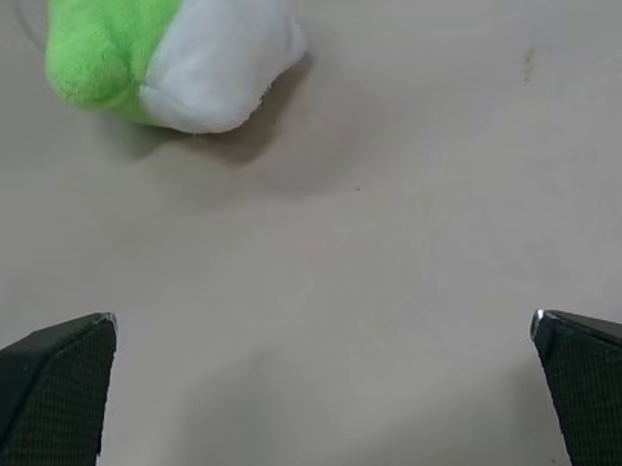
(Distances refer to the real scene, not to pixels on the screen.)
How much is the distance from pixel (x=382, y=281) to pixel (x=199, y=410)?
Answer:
5.2 cm.
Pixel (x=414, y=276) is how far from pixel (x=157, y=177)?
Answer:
8.3 cm.
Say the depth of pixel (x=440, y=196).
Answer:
16.1 cm.
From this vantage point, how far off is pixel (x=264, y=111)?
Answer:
19.4 cm.
